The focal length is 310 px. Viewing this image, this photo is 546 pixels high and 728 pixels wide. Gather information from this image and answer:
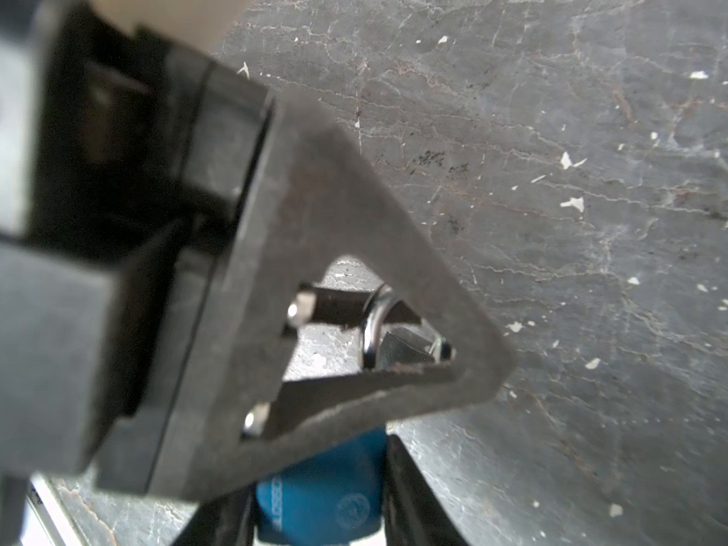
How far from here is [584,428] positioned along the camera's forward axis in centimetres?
16.9

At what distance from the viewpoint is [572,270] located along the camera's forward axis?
0.603 ft

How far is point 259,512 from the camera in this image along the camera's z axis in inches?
2.38

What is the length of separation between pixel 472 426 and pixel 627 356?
0.082 metres

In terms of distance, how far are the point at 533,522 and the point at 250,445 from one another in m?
0.169

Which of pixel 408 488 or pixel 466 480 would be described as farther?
pixel 466 480

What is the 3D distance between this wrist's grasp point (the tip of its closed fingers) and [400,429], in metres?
0.097

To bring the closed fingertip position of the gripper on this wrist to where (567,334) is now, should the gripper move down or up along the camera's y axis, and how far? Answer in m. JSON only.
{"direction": "up", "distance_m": 0.020}

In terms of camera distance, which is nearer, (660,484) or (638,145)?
(660,484)

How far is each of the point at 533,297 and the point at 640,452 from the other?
0.257ft

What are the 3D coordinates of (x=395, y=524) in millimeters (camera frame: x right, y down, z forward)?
(8, 62, 82)

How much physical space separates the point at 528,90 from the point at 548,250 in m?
0.096

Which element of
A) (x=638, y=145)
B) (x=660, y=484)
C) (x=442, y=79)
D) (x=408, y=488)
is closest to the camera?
(x=408, y=488)

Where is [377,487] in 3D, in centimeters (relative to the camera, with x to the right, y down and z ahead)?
(0.3, 5.6, 8.6)

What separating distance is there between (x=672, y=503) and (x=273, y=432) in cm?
19.5

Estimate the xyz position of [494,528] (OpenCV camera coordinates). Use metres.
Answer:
(0.064, 0.120, 0.164)

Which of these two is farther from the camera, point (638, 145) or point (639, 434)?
point (638, 145)

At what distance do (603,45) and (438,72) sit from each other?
0.092 metres

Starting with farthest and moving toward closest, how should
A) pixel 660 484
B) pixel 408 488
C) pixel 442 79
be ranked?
pixel 442 79 → pixel 660 484 → pixel 408 488

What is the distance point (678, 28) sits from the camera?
0.202 meters

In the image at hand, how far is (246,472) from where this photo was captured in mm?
60

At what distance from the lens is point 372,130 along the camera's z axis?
21.5cm

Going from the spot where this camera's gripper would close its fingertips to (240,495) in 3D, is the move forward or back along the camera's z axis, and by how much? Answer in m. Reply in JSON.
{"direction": "back", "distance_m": 0.029}

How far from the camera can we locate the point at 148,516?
183mm

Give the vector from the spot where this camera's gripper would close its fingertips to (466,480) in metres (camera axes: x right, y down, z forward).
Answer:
(0.067, 0.051, 0.076)

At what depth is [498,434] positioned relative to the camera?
0.565 feet

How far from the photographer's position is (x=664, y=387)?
16.9cm
